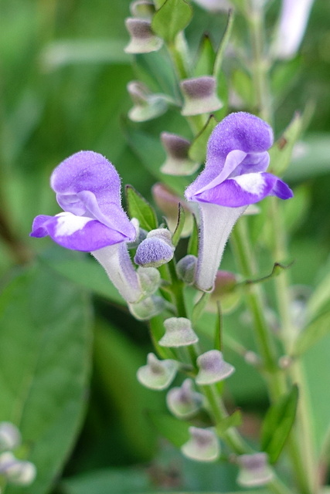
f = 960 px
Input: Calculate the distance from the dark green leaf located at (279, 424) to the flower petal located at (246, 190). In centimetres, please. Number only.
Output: 4.1
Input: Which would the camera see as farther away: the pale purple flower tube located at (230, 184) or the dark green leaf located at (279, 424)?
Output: dark green leaf
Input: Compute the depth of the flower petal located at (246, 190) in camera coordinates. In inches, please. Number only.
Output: 4.0
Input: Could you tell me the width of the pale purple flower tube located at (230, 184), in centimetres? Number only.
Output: 1.0
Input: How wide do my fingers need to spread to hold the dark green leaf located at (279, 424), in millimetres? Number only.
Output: 4
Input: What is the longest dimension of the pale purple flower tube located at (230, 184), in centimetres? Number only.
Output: 2.0
